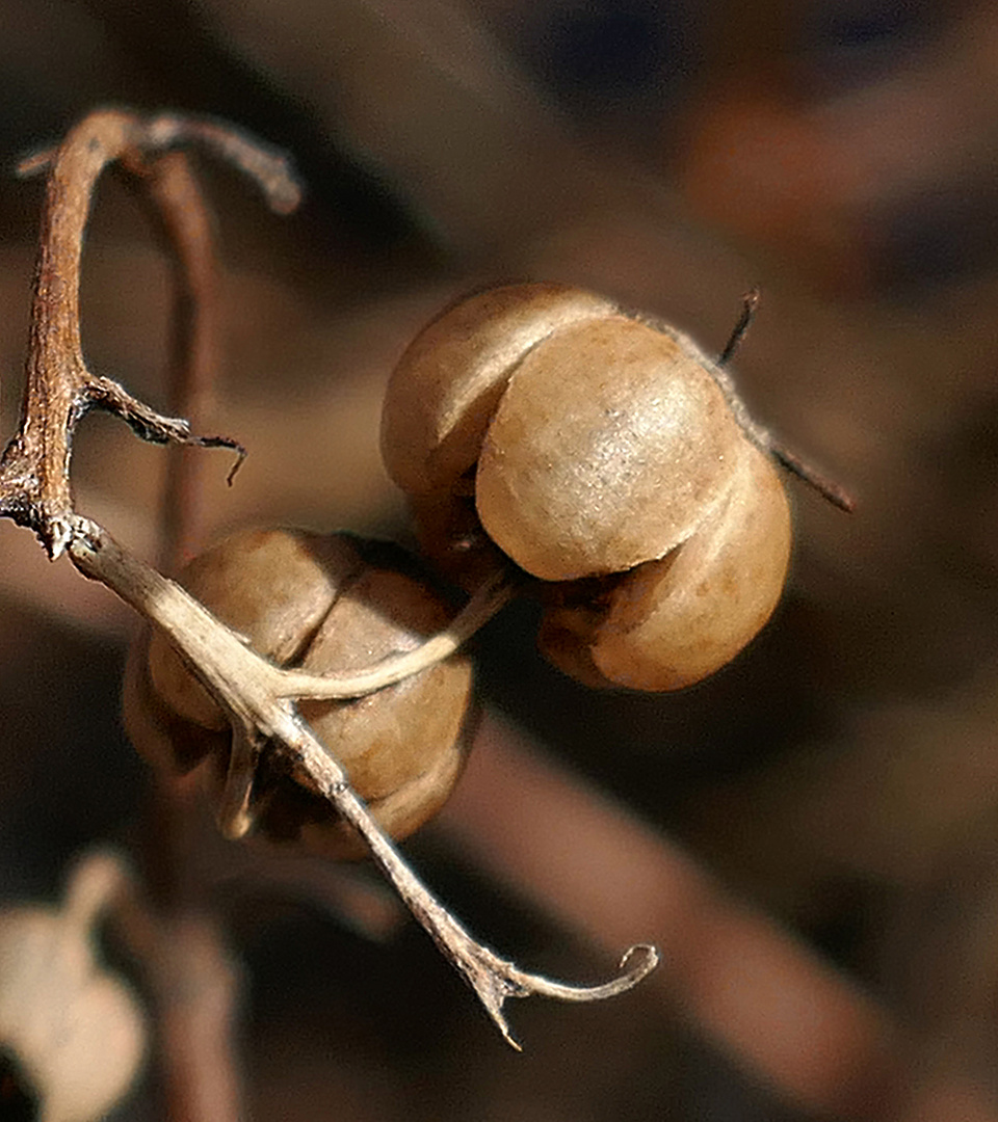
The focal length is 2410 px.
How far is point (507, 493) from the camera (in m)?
0.046
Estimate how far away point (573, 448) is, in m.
0.046
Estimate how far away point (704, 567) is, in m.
0.047
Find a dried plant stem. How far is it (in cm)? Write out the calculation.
Position in the image: (318, 762)
Edge pixels: (71, 519), (592, 999)
Size in the image = √((592 − 71)² + (999 − 519)²) = 708 px
True size ≈ 1.3 cm
Depth = focal length × true size ÷ size in the image = 2410 × 1.3 ÷ 708 = 4.4 cm
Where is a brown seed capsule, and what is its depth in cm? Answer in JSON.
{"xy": [591, 480], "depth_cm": 4.6}
